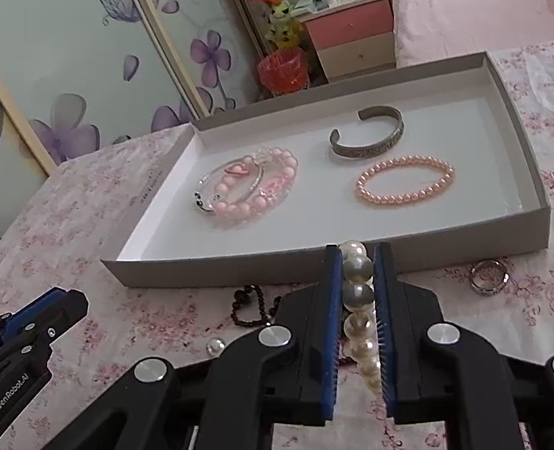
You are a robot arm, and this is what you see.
Question: What's the camera's distance to the surface at 31,109? (in mm) Answer in a sentence.
Answer: The distance between the lens and the surface at 31,109 is 1008 mm.

Question: Does the surface at 97,138 sit beyond the 600 mm mark from the camera?
Answer: yes

Question: If you measured from the camera, would the surface at 459,17 or the surface at 165,40 be closer? Answer in a sentence.
Answer: In this photo, of the surface at 459,17 and the surface at 165,40, the one closer to the camera is the surface at 459,17.

Question: Please report how much more distance separates the camera from the surface at 431,52 than from the surface at 530,63. (in mm) Answer in a sentence.
Answer: The camera's distance to the surface at 431,52 is greater than its distance to the surface at 530,63 by 728 mm.

Question: I'd like the distance from the camera to the surface at 41,130. (in mm) Answer in a sentence.
Answer: The z-distance from the camera to the surface at 41,130 is 1040 mm.

Question: dist the surface at 41,130 to the surface at 530,63? (in mm) Answer in a sentence.
Answer: The distance separating the surface at 41,130 and the surface at 530,63 is roughly 1208 mm.

